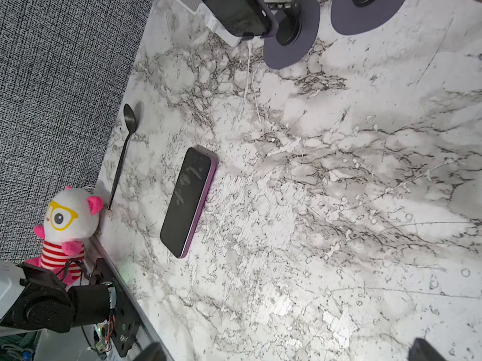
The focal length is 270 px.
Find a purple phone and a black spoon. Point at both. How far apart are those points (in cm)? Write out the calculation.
Purple phone: pixel (199, 164), depth ~ 38.7 cm
Black spoon: pixel (129, 116), depth ~ 54.4 cm
Offset across the image ~ 21.6 cm
Depth offset = 54.4 - 38.7 = 15.7 cm
Total distance = sqrt(offset across the image**2 + depth offset**2) = sqrt(21.6**2 + 15.7**2) = 26.7 cm
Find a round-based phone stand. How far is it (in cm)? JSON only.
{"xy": [367, 1], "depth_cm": 27.1}
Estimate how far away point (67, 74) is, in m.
0.593
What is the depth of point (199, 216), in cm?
38.4
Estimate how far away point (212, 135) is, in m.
0.399
